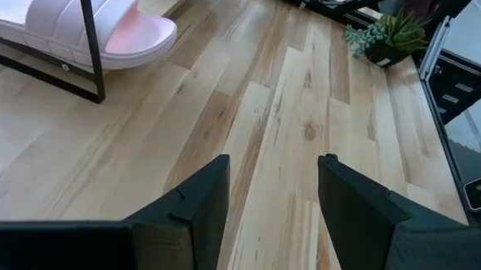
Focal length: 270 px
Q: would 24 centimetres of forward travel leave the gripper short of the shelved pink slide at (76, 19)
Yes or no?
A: no
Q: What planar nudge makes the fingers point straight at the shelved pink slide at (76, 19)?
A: left by 18.5 centimetres, then up by 6.0 centimetres
